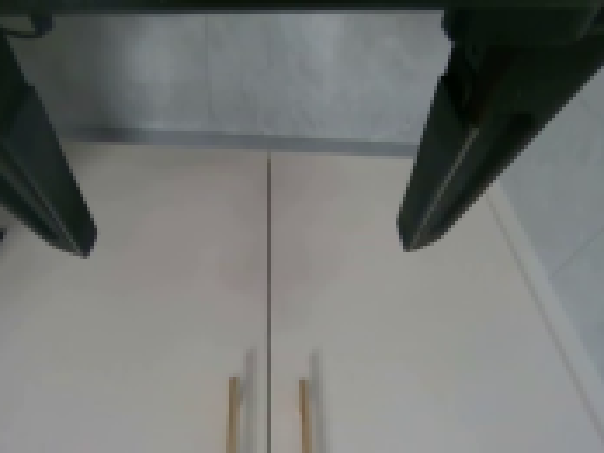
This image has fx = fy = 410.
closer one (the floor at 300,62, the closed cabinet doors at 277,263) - The closed cabinet doors
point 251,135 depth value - 92.0 centimeters
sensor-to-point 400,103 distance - 89.3 centimeters
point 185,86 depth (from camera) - 81.8 centimeters
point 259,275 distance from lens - 61.1 centimeters
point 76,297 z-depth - 54.6 centimeters
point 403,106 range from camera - 89.6 centimeters
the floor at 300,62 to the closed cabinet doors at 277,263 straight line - 41.9 centimeters
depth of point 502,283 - 65.0 centimeters
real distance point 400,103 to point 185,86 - 45.9 centimeters
